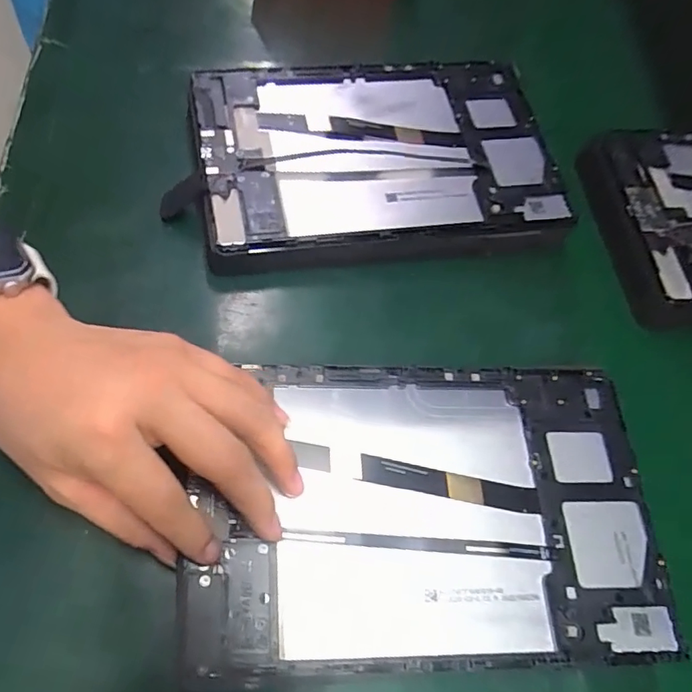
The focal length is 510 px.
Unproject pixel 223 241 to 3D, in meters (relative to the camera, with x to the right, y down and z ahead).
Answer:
(-0.075, -0.062, 0.305)

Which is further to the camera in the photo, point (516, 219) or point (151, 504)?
point (516, 219)

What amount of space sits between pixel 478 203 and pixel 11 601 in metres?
0.36

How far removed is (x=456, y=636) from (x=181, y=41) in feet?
1.48

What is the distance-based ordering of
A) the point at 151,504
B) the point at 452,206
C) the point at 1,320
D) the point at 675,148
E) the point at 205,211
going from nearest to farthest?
the point at 151,504 → the point at 1,320 → the point at 205,211 → the point at 452,206 → the point at 675,148

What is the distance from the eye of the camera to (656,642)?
0.856ft

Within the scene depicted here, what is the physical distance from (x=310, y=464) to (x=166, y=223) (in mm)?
186

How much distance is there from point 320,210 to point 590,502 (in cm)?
24.0

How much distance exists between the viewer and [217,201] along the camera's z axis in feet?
1.05

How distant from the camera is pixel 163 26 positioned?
1.386 feet

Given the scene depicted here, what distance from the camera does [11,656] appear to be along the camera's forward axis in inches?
8.25

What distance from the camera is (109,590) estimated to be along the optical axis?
0.23m

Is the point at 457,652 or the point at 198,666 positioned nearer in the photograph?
the point at 198,666

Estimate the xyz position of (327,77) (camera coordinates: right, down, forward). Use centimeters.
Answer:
(-1.7, -18.6, 37.6)

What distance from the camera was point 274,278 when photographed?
33.5 cm

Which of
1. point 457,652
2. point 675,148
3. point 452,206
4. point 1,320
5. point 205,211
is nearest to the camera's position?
point 1,320

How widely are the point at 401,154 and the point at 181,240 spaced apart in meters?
0.15

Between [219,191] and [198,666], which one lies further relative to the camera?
[219,191]

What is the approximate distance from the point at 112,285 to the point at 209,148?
0.351 feet

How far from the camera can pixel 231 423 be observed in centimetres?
21.8

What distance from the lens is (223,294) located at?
335 millimetres

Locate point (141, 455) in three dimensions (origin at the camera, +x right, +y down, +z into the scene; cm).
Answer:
(-8.2, 4.4, 19.3)

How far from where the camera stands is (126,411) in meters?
0.19
